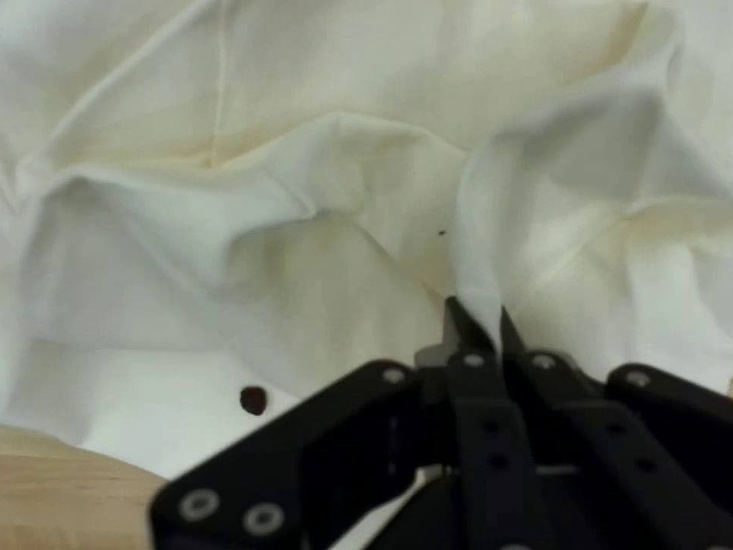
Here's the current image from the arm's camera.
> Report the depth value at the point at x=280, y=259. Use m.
roughly 0.215 metres
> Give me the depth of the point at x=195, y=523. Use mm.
roughly 80 millimetres
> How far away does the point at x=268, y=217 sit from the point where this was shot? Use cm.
roughly 19.6 centimetres
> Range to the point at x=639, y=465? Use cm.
roughly 8.6 centimetres
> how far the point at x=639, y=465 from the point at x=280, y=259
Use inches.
roughly 6.1 inches
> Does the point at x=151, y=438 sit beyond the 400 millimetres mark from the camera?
no
